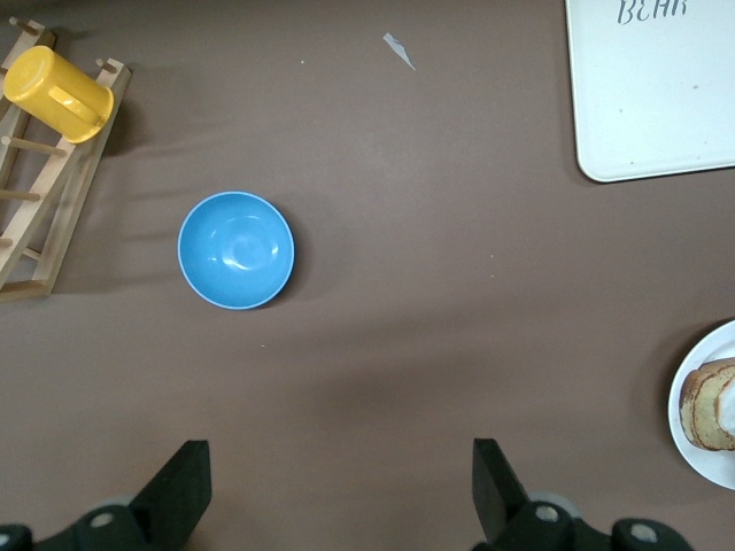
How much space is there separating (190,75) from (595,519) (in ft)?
2.52

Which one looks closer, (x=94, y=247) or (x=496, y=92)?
(x=496, y=92)

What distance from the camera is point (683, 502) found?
0.58 meters

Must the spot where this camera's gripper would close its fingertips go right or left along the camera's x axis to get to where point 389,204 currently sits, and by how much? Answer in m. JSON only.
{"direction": "right", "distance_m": 0.033}

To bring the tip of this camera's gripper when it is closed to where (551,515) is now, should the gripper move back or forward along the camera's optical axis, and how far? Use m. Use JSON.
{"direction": "back", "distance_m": 0.063}

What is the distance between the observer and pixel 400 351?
1.857ft

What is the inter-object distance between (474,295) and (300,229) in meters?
0.23

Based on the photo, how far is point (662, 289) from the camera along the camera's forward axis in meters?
0.55

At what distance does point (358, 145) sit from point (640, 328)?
0.42 m

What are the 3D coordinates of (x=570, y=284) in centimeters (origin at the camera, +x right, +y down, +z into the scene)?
(24.7, 0.4, 55.0)

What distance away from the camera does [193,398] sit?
58.2 centimetres

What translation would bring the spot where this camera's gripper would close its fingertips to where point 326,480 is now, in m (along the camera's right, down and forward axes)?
(-0.049, 0.203, 0.423)

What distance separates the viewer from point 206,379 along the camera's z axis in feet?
1.90

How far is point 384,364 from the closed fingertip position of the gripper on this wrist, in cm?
40.8

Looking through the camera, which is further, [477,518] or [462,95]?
[477,518]

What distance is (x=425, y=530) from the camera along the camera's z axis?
59.0cm

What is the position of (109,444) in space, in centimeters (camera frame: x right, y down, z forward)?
(-35.2, 22.1, 59.3)

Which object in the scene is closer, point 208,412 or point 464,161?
point 464,161

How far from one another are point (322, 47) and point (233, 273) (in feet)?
0.97

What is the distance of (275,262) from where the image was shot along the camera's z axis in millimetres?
547

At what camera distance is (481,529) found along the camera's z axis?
0.58 metres

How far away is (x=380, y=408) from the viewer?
57.4cm

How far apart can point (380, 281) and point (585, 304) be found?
257 millimetres

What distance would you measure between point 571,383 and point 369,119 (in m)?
0.42

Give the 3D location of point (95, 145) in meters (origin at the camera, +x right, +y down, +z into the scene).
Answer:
(-0.333, -0.164, 0.534)
